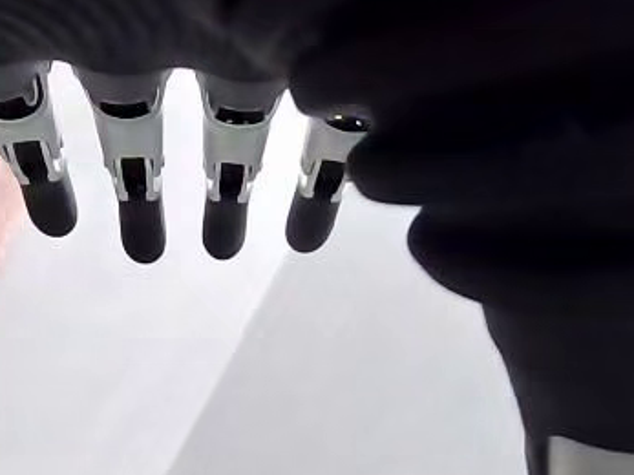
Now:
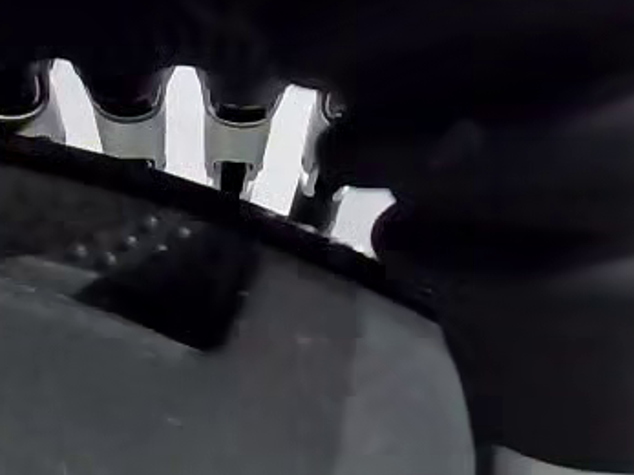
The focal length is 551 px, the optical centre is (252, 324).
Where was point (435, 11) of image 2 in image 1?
on the gripper
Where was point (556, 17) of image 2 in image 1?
on the gripper
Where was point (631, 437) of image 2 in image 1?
on the gripper
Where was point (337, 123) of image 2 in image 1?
on the gripper
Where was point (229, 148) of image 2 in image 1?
on the gripper
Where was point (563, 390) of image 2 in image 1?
on the gripper
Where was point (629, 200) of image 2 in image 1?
on the gripper
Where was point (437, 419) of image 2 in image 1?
out of view
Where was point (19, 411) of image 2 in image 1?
out of view
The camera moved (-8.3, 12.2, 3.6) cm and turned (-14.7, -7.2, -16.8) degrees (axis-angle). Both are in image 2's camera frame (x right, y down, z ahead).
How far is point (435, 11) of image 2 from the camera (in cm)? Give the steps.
In image 1: it moves with the camera, so can't triangulate
Depth by eye ≈ 4.6 cm
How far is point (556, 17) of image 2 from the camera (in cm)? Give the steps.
In image 1: it moves with the camera, so can't triangulate
Depth by eye ≈ 4.2 cm
